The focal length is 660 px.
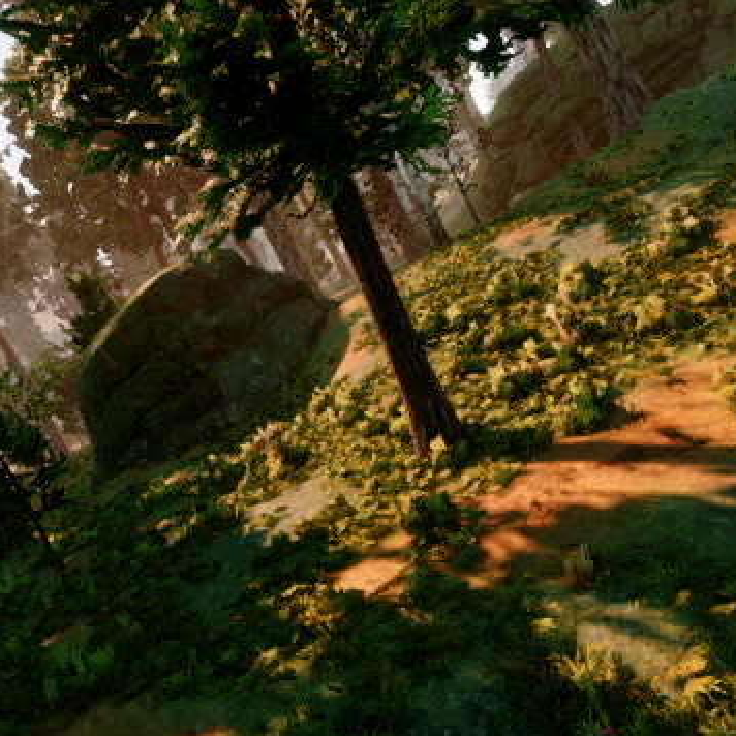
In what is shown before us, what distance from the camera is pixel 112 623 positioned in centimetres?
681

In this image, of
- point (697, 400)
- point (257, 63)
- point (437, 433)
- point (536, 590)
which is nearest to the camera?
point (257, 63)

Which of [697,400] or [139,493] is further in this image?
[139,493]

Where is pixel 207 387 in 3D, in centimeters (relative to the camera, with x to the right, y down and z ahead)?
(-461, 58, 1825)

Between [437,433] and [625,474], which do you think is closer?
[625,474]

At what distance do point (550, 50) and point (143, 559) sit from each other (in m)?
44.7

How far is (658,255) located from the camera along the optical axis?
1221 cm

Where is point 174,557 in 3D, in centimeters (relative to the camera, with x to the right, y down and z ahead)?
(-267, 260, 869)

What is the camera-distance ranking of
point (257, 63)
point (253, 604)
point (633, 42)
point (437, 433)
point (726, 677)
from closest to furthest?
1. point (726, 677)
2. point (257, 63)
3. point (253, 604)
4. point (437, 433)
5. point (633, 42)

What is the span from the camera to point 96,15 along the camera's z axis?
822 centimetres

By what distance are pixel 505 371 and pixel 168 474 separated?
29.2 ft

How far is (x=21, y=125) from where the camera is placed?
139ft

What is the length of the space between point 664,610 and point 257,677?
2916 millimetres

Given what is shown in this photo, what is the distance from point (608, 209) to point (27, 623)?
45.3 ft

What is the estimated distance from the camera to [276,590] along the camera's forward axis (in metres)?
6.37

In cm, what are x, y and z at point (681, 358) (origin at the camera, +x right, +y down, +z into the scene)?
(388, -10, 920)

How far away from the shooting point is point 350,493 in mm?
8631

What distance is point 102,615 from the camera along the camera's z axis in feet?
23.6

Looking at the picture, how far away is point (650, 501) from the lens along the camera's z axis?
6189 mm

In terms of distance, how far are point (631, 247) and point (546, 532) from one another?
8720mm

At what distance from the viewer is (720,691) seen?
390 cm

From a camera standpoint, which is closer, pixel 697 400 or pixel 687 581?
pixel 687 581

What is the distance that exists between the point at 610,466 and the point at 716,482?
106cm
